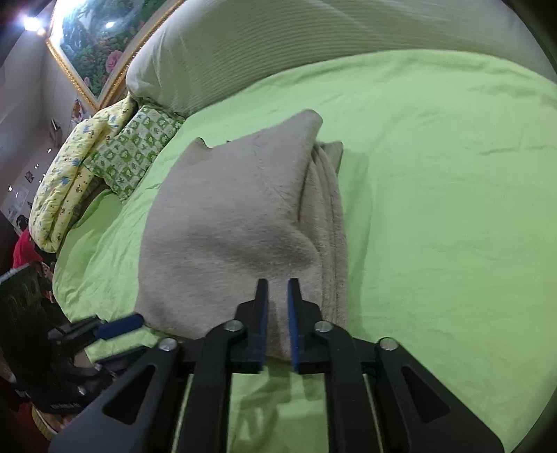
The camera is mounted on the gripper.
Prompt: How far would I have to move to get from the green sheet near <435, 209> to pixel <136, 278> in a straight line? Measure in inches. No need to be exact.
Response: 16

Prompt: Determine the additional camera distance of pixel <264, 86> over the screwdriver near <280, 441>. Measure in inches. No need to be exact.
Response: Not in view.

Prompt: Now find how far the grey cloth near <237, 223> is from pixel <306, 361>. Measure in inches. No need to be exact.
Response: 5

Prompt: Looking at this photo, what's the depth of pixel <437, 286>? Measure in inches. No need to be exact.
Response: 5

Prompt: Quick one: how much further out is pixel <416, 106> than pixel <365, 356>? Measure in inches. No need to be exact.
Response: 7

